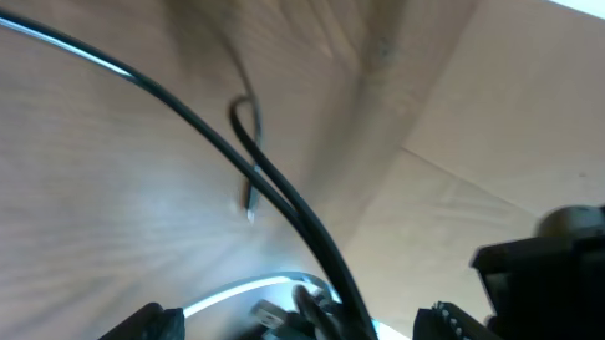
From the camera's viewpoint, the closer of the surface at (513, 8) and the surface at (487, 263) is the surface at (487, 263).
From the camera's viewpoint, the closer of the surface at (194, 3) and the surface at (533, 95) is the surface at (194, 3).
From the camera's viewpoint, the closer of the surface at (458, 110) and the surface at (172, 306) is the surface at (172, 306).
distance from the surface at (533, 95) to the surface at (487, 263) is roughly eighty-two centimetres
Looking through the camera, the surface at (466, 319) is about eight centimetres away.
